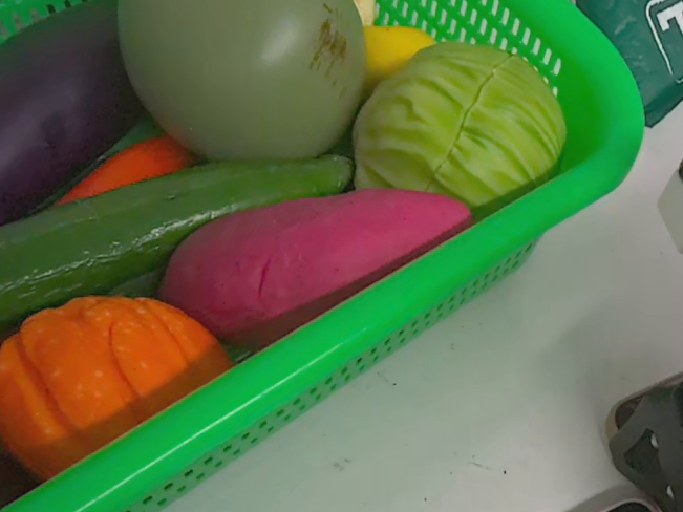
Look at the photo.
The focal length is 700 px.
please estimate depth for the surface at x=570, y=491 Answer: Approx. 30.2 centimeters.
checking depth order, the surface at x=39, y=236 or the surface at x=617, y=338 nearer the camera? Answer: The surface at x=39, y=236.
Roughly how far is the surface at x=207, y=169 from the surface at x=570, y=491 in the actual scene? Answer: Approx. 20.1 centimeters.
